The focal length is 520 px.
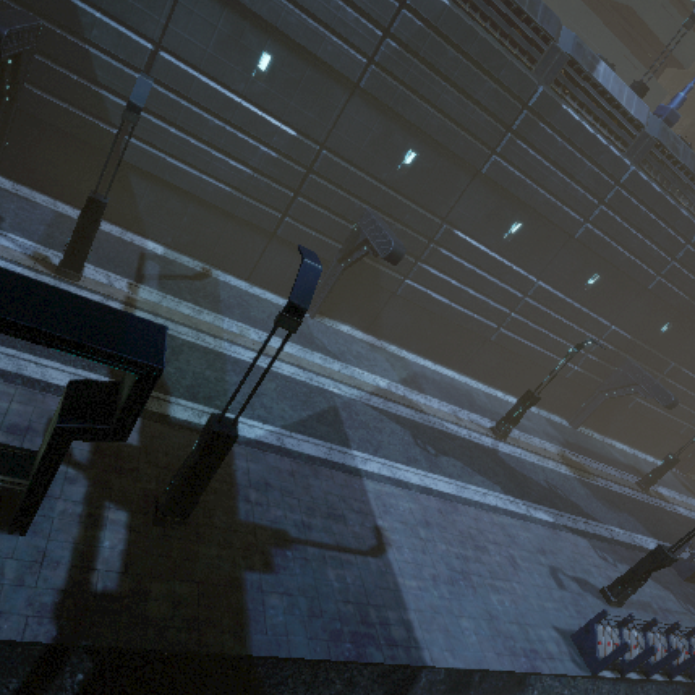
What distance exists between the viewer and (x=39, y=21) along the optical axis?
47.4 ft

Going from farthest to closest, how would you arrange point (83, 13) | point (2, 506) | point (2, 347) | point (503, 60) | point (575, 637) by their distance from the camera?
1. point (503, 60)
2. point (83, 13)
3. point (575, 637)
4. point (2, 347)
5. point (2, 506)

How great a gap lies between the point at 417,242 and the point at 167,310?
10.7 meters

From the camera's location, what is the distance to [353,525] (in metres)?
12.6

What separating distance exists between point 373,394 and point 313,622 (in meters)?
10.1

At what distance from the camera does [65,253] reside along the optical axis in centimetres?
1380

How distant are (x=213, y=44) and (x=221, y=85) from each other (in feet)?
3.91

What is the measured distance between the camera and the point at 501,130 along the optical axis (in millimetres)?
19787

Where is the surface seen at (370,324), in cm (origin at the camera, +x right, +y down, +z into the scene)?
(104, -102, 2379)

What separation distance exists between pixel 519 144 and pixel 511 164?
78 centimetres

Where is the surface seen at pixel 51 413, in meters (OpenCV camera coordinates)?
(-5.88, 1.33, 10.22)

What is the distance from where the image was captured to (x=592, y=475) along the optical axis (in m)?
25.3

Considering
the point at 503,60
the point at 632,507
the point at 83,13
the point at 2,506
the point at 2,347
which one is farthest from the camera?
the point at 632,507

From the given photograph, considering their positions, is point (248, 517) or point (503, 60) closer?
point (248, 517)

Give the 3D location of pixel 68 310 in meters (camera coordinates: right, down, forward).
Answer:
(-3.70, -0.49, 6.85)

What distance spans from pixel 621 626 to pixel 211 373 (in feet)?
42.8

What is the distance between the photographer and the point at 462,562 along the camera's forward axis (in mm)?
13783

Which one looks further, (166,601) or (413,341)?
(413,341)

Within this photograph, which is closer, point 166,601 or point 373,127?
point 166,601

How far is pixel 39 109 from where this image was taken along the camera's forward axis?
15.9 meters

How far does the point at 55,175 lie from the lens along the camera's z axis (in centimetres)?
1719

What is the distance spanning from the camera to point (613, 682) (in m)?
13.5

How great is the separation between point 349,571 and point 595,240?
19401 millimetres
